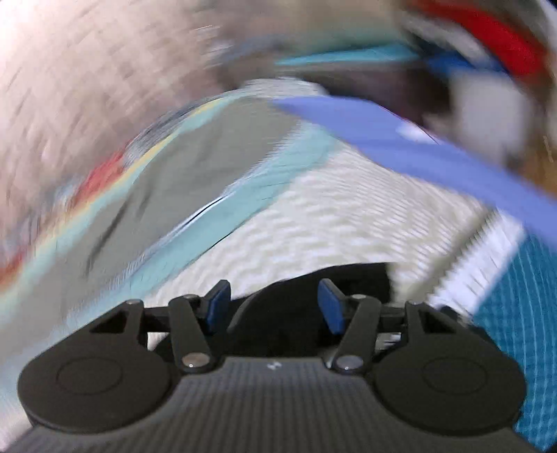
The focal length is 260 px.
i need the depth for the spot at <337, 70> about 45.7 centimeters
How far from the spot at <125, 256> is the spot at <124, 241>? about 3.6 centimeters
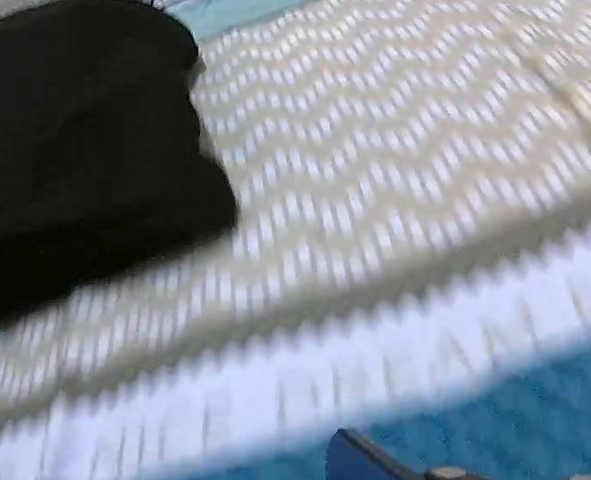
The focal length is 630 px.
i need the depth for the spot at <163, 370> about 23.6 centimeters
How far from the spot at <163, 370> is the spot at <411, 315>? about 9.5 centimeters
